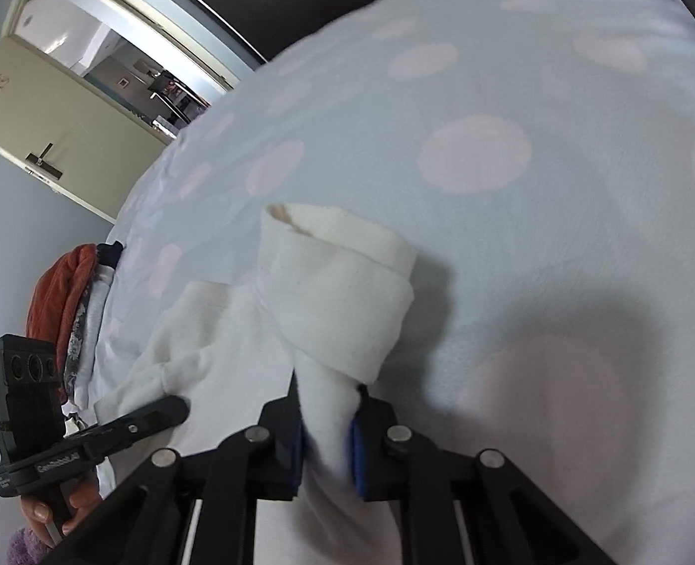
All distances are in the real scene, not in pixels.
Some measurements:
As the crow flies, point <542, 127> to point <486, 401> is 0.152 m.
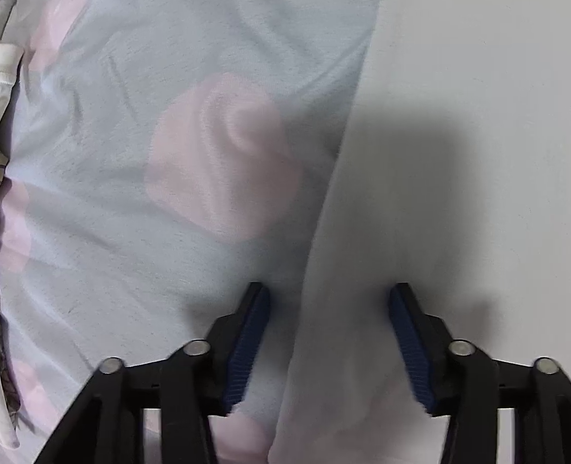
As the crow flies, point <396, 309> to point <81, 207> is 0.153 m.
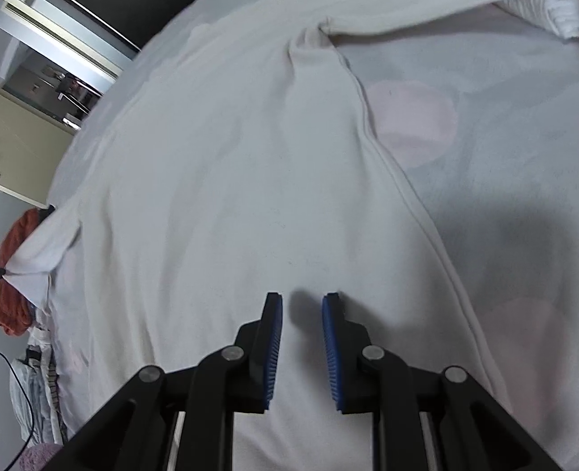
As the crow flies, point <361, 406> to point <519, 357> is 0.079 m.
